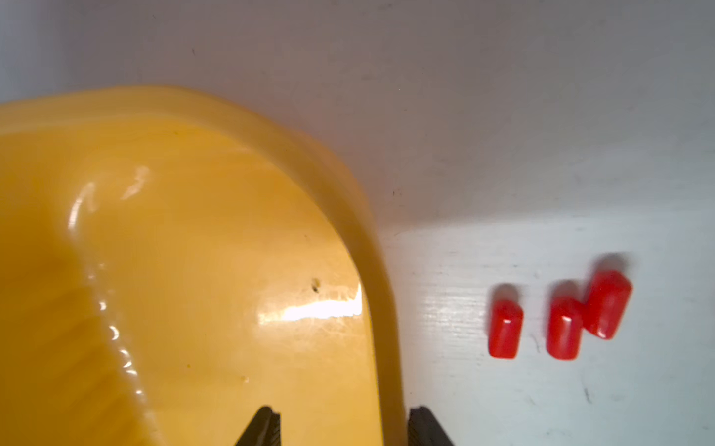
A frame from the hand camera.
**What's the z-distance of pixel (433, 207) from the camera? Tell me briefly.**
About 139 millimeters from the camera.

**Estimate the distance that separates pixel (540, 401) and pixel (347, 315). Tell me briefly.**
Estimated: 95 millimeters.

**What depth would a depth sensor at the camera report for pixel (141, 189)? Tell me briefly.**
144 millimeters, roughly.

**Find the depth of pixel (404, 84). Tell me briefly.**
128 millimeters or so.

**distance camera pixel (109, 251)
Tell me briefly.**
158 millimeters or so.

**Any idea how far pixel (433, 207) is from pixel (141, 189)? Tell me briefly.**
Close to 129 millimeters.

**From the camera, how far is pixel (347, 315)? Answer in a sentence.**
The camera is 154 millimeters from pixel (347, 315).

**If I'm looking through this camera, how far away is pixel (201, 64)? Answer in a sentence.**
I'd say 139 millimeters.

